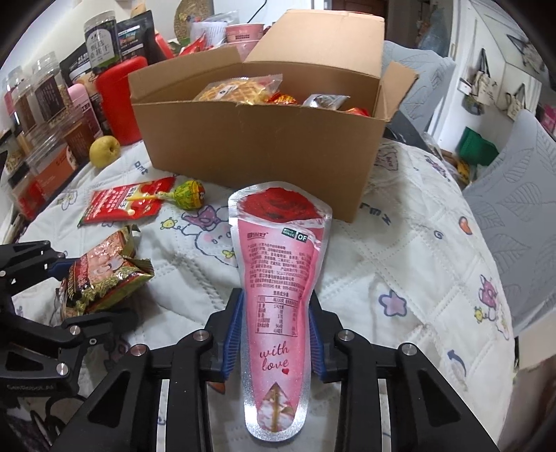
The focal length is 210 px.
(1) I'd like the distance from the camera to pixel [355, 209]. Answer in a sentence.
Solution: The depth of pixel [355, 209] is 152 millimetres.
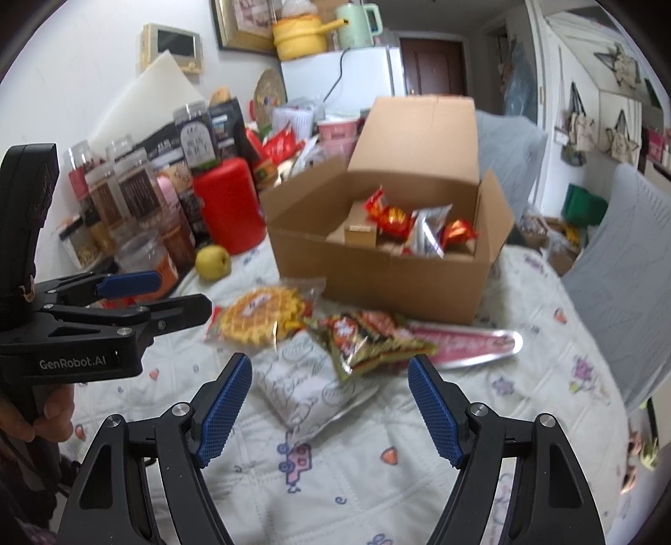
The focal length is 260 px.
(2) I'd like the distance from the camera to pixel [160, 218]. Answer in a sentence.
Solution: The depth of pixel [160, 218] is 324 millimetres.
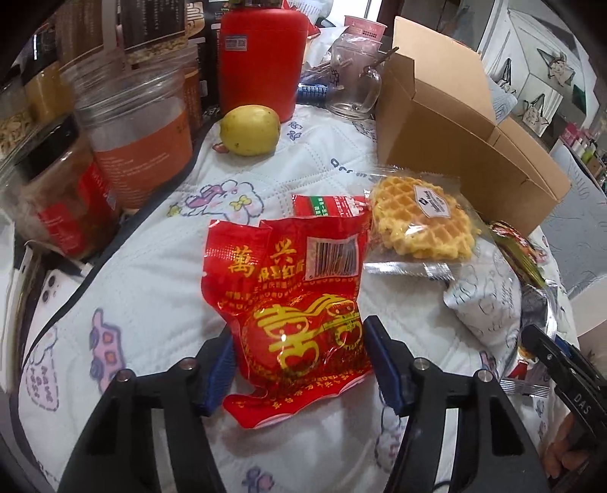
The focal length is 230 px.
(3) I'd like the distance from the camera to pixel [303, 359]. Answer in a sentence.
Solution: The depth of pixel [303, 359] is 86 millimetres.
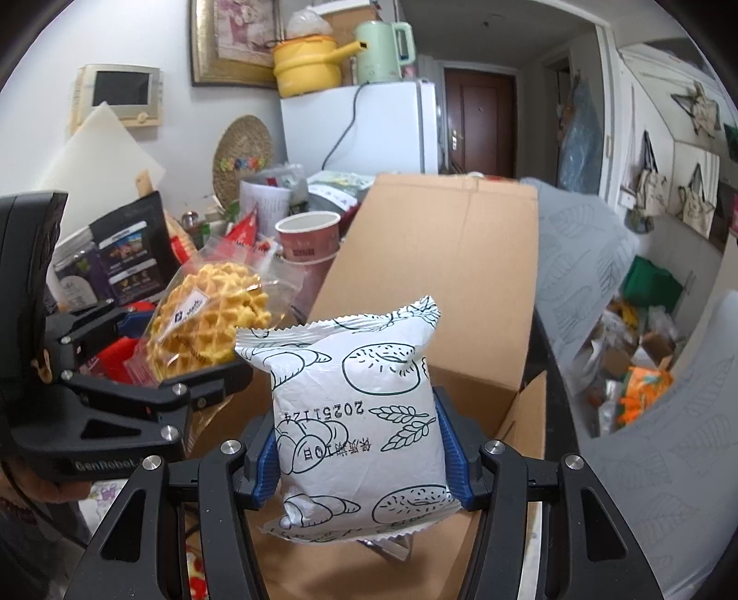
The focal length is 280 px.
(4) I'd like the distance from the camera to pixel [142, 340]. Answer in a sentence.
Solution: The depth of pixel [142, 340] is 147 millimetres.
